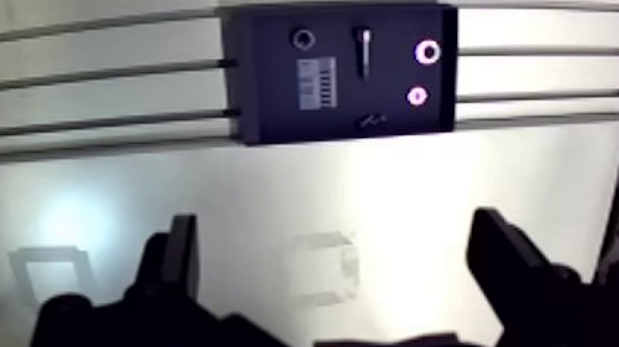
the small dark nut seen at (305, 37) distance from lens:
0.514 m
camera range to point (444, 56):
0.538 m
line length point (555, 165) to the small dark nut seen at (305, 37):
0.323 m
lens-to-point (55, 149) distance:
0.539 m
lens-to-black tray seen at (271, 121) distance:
0.548 m
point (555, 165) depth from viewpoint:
0.607 m
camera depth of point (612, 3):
0.553 m
